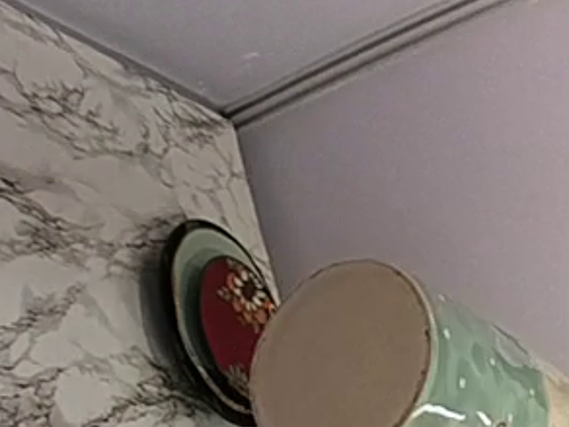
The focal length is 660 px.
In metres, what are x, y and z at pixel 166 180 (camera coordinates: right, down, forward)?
(-0.129, -0.036, 0.713)

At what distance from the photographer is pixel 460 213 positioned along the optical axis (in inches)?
31.50

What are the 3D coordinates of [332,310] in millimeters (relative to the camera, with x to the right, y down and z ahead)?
(15, 31, 208)

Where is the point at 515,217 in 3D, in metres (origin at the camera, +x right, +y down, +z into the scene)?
(0.280, 0.004, 0.767)

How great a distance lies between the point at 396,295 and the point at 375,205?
0.663 meters

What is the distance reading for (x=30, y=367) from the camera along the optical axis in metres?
0.442

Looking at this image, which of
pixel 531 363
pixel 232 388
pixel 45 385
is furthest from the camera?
pixel 232 388

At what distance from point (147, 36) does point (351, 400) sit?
625 millimetres

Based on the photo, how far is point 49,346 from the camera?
18.44 inches

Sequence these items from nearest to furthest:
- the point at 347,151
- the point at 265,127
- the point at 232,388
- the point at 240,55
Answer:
the point at 232,388 → the point at 240,55 → the point at 347,151 → the point at 265,127

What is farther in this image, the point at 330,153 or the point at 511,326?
the point at 330,153

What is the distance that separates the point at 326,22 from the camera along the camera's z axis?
808mm

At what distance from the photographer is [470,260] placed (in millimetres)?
785

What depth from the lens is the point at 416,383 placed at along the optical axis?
0.585 feet

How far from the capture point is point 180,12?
705mm

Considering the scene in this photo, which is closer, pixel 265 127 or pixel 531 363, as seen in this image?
pixel 531 363

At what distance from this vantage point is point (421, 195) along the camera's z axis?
82.8 centimetres

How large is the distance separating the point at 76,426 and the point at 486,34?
0.685 m

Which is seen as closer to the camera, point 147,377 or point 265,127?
point 147,377

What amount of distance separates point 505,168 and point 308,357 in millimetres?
646

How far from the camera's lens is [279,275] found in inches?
35.34

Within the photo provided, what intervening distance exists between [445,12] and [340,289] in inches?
28.13

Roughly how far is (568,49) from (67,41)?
1.970ft
